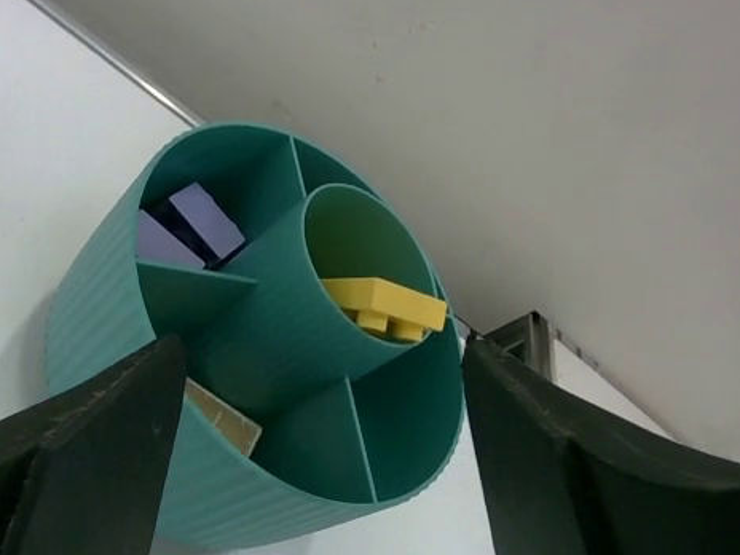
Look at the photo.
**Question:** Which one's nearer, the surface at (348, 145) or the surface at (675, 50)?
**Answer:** the surface at (675, 50)

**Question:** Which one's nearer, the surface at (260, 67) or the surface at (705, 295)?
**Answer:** the surface at (260, 67)

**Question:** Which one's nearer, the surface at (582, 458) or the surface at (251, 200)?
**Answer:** the surface at (582, 458)

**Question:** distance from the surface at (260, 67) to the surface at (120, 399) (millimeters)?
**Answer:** approx. 336 millimeters

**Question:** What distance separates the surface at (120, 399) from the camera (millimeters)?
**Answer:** approx. 108 millimeters

